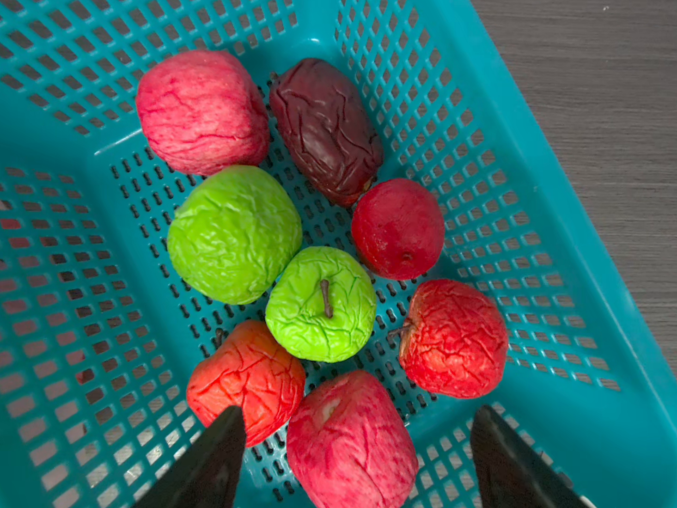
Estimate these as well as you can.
Say whether the arm needs to shift left or right to align with the teal basket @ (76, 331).
Left
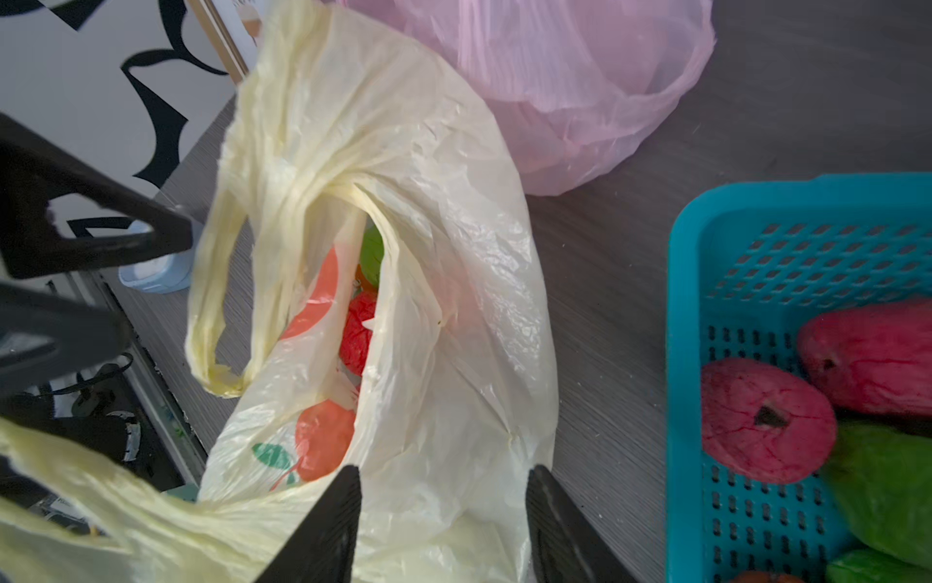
Say whether the arm needs to shift left or right to align with the bag @ (360, 134).
Left
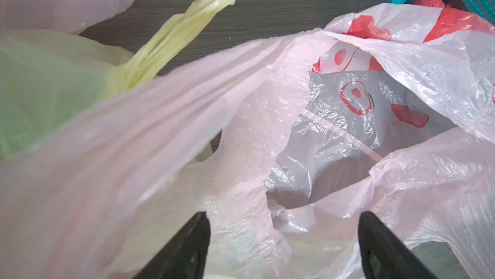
Say whether the arm needs to shift left or right to align with the bag @ (46, 73).
Left
